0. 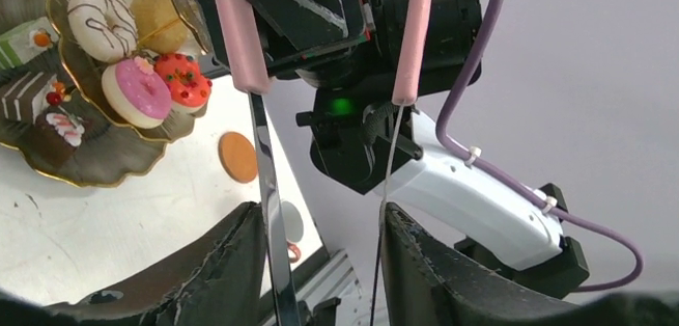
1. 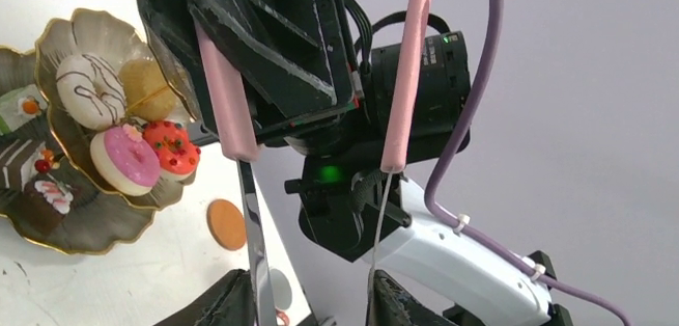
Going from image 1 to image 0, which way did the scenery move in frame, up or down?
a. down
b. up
b.

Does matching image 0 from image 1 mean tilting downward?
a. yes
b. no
a.

